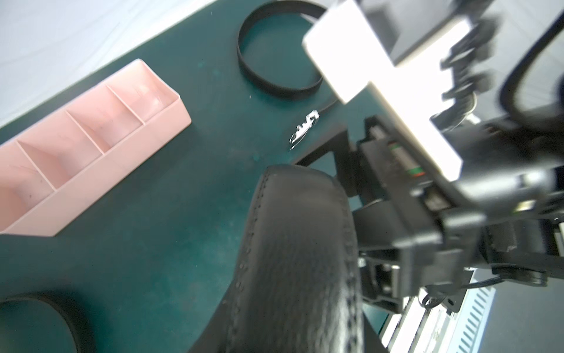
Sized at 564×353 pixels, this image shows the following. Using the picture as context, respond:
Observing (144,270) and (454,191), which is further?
(144,270)

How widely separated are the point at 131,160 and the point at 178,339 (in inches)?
10.86

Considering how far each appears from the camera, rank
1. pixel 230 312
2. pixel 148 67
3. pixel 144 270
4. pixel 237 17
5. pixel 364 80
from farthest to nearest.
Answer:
pixel 237 17, pixel 148 67, pixel 144 270, pixel 364 80, pixel 230 312

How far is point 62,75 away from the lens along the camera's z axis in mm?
393

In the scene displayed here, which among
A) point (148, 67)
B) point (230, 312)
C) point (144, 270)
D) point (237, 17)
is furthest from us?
point (237, 17)

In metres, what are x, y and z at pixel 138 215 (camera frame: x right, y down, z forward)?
(-0.241, 0.069, 0.336)

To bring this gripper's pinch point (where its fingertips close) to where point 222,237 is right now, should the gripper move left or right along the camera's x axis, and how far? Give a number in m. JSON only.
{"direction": "left", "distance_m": 0.097}

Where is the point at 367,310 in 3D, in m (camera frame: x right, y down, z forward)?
(0.143, 0.210, 0.320)

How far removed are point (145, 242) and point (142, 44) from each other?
1.386 feet

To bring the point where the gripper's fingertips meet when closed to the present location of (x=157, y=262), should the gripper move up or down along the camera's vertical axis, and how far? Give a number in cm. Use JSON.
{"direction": "down", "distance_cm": 8.5}

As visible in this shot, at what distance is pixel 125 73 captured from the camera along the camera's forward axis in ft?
1.17

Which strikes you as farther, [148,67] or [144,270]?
[148,67]

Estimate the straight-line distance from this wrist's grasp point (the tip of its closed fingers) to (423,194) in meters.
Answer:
0.08

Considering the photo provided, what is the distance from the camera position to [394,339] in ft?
1.01

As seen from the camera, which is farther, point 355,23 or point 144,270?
point 144,270

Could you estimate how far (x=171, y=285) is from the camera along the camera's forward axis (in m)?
0.31

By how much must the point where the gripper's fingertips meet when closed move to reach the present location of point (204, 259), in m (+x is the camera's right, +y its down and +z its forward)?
(-0.123, 0.083, 0.228)

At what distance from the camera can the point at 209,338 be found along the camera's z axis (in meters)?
0.06

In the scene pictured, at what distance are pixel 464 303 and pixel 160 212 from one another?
0.53 meters

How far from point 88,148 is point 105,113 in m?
0.07

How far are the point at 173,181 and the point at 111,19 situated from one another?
0.34 meters

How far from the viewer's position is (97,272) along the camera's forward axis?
1.001 ft

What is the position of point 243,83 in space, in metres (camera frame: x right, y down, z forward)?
(-0.082, -0.188, 0.445)

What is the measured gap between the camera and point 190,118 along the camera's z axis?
0.39 meters

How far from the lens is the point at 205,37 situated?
48.0 centimetres

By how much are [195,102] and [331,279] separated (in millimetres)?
441

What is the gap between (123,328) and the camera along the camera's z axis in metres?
0.28
